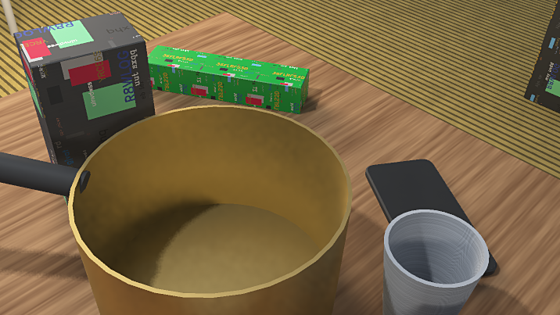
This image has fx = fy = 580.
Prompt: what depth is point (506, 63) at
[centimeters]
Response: 199.6cm

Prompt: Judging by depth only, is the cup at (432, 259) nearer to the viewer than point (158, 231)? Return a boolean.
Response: true

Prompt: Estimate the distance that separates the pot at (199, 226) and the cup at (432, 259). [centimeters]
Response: 21.1cm

